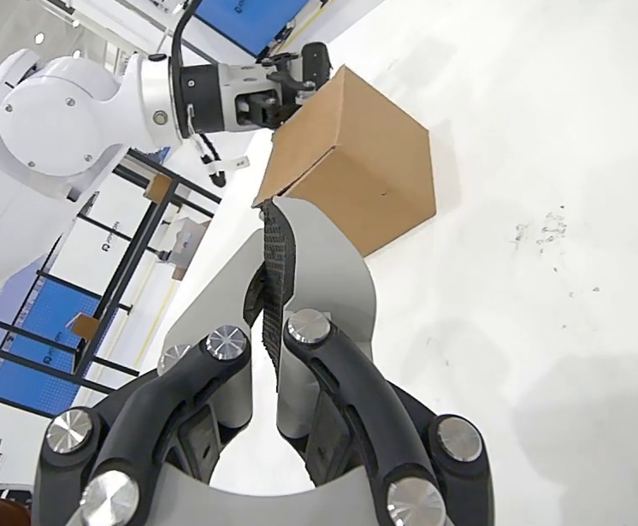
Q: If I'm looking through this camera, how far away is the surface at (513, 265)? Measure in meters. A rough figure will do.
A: Estimated at 0.20 m.
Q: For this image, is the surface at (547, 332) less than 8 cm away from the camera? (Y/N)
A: N
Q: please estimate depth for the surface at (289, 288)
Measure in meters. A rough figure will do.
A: It's about 0.10 m away.
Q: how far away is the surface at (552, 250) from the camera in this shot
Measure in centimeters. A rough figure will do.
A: Somewhere near 18 cm.
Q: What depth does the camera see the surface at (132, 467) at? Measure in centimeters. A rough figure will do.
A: Its depth is about 6 cm.
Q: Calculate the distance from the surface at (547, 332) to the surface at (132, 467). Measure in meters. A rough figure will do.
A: The distance is about 0.16 m.
